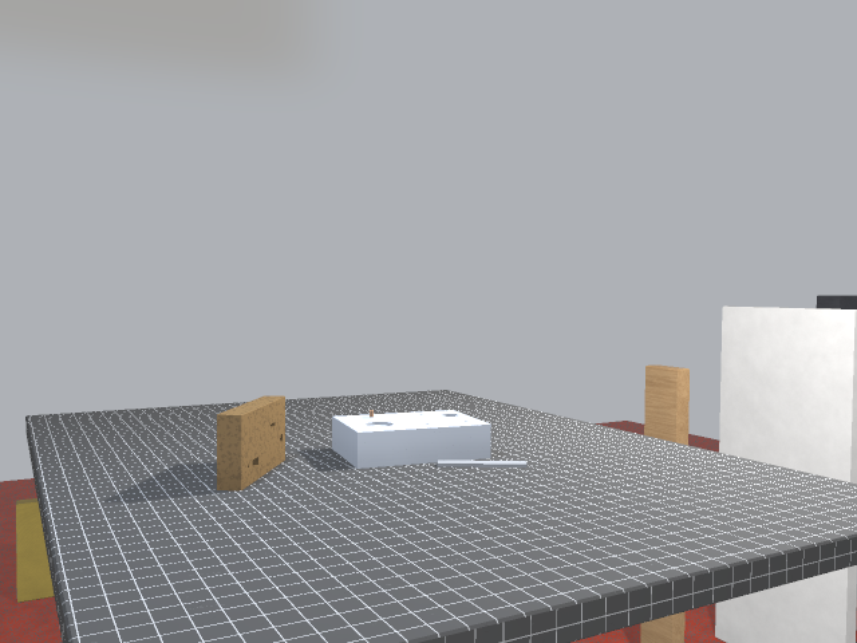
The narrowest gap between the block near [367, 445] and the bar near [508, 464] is 0.7 centimetres.
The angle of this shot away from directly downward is 88 degrees.
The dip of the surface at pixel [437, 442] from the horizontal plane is 90 degrees.
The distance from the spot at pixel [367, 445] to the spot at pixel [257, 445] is 13.9 centimetres.
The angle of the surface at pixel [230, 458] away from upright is 0 degrees.
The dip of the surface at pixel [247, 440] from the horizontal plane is 90 degrees.
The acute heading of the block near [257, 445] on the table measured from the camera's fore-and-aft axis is 7 degrees.
